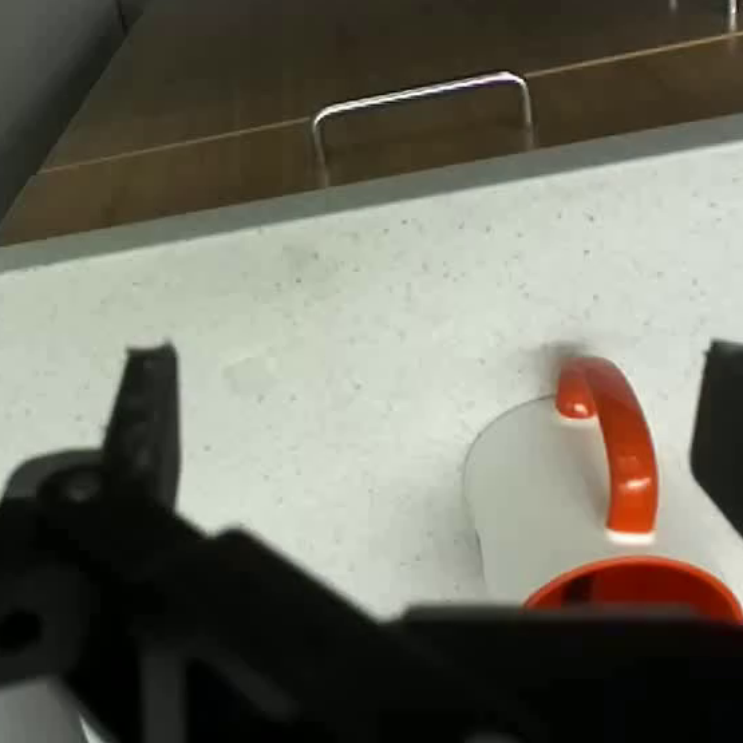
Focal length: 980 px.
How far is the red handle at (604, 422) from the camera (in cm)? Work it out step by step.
Actual span ≈ 7.3 cm
Edge pixels: (577, 358), (651, 532)
Span in pixels = √((651 − 577)² + (532 − 358)²) = 189 px
Depth = focal length × actual span ÷ span in pixels = 980 × 7.3 ÷ 189 = 37.9 cm
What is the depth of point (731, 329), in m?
0.40
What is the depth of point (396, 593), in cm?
47.5
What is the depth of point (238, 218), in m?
0.41
